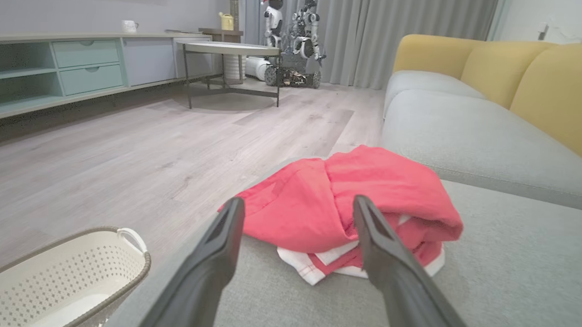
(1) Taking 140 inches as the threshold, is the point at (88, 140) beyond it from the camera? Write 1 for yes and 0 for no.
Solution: 0
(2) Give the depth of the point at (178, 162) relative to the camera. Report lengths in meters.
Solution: 1.310 meters.
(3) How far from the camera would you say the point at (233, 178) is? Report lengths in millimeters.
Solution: 1201 millimeters.
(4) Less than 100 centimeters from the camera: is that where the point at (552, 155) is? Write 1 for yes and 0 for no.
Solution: 1
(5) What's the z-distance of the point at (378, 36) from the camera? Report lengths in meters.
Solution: 3.445 meters.
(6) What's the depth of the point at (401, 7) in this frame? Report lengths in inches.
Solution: 128.3 inches.
